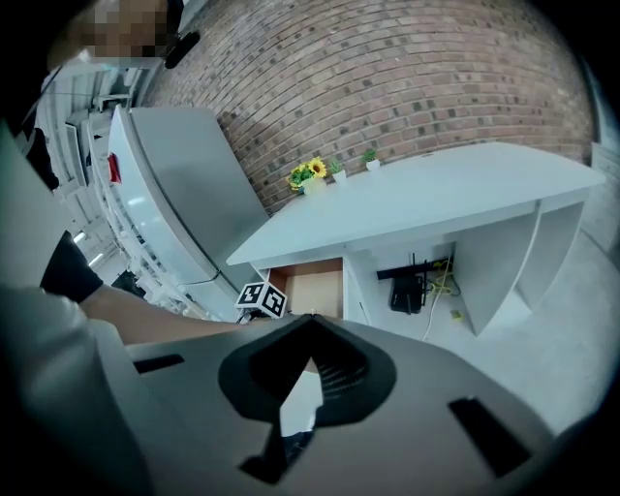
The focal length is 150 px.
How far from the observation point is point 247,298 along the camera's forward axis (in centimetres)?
27.6

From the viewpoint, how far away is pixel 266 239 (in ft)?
1.36

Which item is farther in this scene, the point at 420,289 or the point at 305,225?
the point at 420,289

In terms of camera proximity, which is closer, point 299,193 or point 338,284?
point 338,284

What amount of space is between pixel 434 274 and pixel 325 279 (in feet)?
2.54

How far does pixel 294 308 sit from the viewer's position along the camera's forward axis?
50.6cm

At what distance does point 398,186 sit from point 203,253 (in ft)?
2.25

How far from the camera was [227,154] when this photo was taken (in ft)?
2.18

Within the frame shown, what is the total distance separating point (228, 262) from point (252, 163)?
0.68m

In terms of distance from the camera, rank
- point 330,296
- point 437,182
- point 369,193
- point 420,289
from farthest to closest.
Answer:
point 420,289 > point 330,296 > point 369,193 > point 437,182

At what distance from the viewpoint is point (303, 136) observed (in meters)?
0.63

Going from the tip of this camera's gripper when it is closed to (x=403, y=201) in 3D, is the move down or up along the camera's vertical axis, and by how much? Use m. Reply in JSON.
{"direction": "up", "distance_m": 0.146}

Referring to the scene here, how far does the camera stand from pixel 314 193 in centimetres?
69.3

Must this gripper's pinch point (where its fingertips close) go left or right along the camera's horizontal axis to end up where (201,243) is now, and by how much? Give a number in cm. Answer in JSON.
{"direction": "left", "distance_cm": 40.9}

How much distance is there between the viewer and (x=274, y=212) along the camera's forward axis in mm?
958

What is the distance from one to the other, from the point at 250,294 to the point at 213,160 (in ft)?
2.29

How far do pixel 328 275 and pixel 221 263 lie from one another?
1.420 ft

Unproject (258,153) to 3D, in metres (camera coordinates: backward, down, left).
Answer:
(-0.740, -0.544, 0.308)

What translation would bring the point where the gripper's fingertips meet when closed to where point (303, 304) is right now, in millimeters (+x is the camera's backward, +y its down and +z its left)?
(-390, 152, 19)

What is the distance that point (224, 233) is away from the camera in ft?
1.92

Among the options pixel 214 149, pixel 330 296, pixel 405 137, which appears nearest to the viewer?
pixel 330 296

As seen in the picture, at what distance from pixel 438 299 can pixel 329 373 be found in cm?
93.5

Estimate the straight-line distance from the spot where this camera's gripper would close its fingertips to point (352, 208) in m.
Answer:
0.29

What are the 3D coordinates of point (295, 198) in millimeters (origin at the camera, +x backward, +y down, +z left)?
(-809, -279, 86)

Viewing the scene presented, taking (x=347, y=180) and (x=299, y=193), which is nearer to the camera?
(x=347, y=180)

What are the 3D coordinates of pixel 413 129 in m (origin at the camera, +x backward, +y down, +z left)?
(-0.477, -0.536, -0.466)

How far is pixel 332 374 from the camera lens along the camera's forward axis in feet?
0.25
